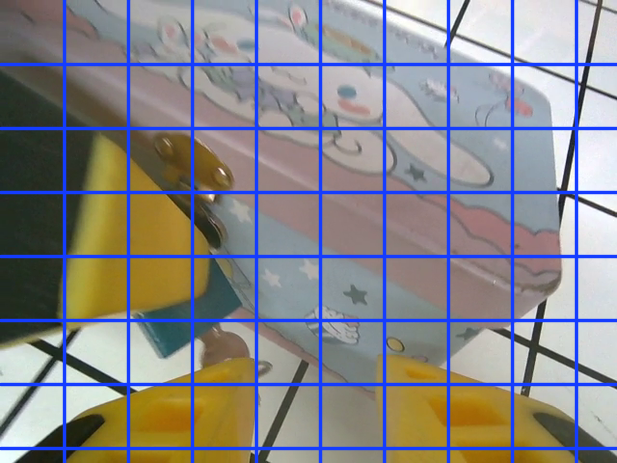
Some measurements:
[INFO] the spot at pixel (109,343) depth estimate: 16.9 cm
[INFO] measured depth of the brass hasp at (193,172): 9.1 cm
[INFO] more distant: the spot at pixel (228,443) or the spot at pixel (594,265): The spot at pixel (594,265)
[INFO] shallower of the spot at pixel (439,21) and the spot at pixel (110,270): The spot at pixel (110,270)
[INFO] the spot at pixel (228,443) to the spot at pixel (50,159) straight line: 5.8 cm
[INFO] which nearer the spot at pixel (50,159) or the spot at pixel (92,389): The spot at pixel (50,159)
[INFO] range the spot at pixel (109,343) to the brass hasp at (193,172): 11.8 cm
